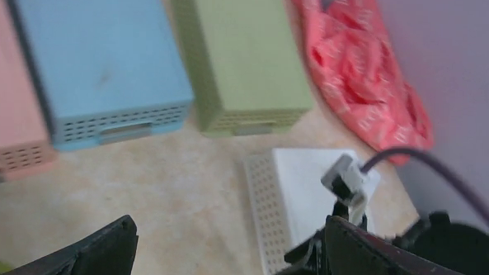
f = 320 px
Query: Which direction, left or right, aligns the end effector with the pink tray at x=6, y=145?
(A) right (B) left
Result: (B)
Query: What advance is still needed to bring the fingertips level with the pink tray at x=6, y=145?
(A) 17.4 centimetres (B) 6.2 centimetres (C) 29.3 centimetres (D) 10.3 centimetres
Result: (A)
